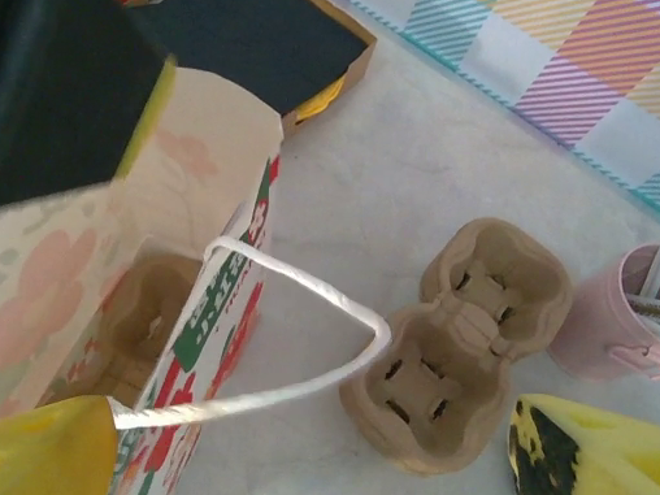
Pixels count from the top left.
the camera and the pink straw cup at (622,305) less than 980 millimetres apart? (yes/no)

Yes.

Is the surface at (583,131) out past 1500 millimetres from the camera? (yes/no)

No.

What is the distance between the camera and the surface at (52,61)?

~98 millimetres.

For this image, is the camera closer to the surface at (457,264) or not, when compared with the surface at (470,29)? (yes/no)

Yes.

